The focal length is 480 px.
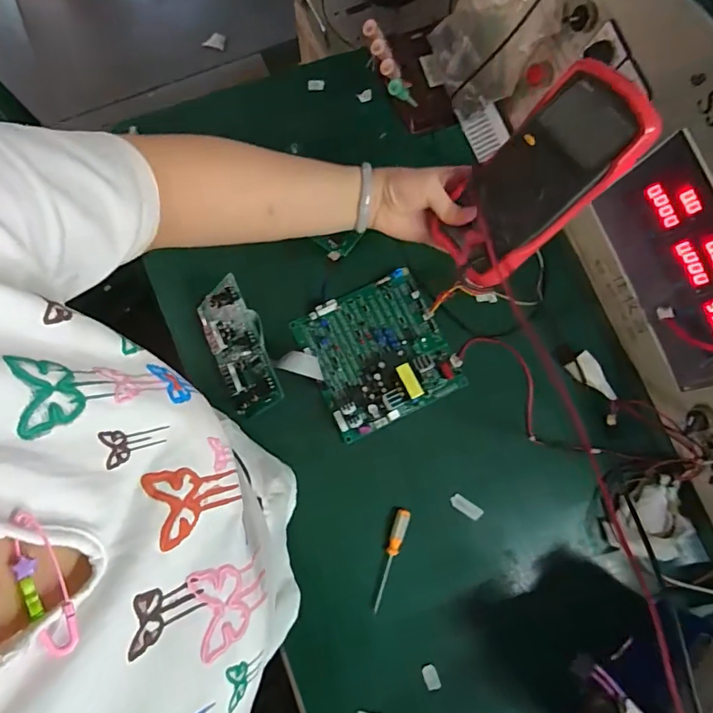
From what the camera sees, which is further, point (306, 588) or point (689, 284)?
point (306, 588)

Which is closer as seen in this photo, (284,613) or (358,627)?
(284,613)

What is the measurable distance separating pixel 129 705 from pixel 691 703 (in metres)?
0.456

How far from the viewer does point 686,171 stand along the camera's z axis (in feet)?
1.597

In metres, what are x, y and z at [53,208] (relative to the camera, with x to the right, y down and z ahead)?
(-0.166, -0.081, 0.265)

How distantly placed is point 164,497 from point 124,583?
0.044 m

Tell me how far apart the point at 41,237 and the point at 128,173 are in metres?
0.099

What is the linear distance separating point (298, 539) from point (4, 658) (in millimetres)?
467

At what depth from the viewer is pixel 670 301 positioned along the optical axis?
1.787 feet

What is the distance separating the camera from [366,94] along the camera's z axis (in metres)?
0.696

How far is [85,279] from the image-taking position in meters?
0.326

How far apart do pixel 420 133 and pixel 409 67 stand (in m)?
0.091

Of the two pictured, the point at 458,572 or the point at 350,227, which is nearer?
the point at 350,227

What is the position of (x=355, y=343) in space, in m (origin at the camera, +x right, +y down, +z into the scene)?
(-0.002, -0.017, 0.642)

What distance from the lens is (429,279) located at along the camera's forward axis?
719 mm

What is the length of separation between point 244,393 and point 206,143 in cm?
30.8

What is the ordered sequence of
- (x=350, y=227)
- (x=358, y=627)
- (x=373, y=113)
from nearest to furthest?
(x=350, y=227) → (x=358, y=627) → (x=373, y=113)

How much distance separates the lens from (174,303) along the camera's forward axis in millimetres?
648

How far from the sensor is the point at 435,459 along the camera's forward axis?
0.619 metres

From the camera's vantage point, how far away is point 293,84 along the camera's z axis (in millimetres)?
712

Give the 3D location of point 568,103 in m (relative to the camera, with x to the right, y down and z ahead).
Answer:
(0.181, -0.217, 0.413)

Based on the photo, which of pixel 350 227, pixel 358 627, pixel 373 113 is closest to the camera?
pixel 350 227

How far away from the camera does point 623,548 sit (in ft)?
1.902
